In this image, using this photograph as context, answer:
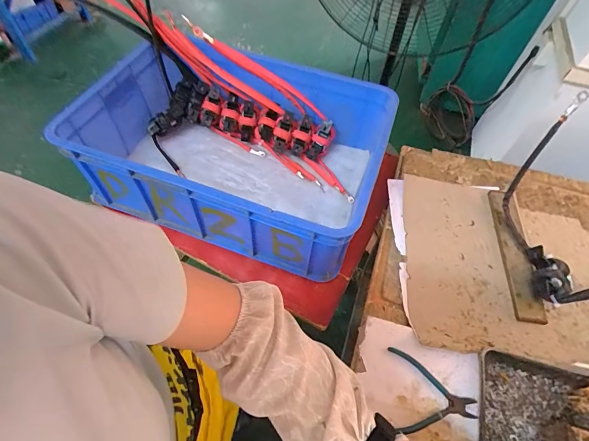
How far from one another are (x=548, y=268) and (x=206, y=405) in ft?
2.098

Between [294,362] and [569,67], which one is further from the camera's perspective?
[569,67]

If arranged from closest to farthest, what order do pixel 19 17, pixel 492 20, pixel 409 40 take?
1. pixel 409 40
2. pixel 492 20
3. pixel 19 17

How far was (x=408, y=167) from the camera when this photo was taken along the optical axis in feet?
2.701

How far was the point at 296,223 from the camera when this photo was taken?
1.829ft

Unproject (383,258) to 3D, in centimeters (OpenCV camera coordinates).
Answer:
(18.2, 7.7, 69.4)

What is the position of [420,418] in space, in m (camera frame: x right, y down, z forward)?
(0.189, 0.297, 0.511)

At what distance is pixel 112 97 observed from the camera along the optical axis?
0.726 m

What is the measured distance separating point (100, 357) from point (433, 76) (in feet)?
7.092

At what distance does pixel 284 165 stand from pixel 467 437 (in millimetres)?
652

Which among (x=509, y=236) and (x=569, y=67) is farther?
(x=569, y=67)

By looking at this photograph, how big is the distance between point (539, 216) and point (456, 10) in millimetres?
1629

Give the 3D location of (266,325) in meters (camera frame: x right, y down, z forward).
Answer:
(-0.026, 0.099, 0.319)

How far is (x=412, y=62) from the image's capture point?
1969mm

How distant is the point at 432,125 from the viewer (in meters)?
2.171

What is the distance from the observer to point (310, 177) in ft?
2.777

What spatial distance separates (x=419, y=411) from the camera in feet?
1.696

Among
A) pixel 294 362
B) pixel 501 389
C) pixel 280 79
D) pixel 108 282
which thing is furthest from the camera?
pixel 280 79

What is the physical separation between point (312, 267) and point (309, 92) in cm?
42.7

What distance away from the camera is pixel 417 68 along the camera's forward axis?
1.999 meters

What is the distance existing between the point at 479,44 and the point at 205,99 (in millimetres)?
1547

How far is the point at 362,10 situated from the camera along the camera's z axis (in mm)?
1268
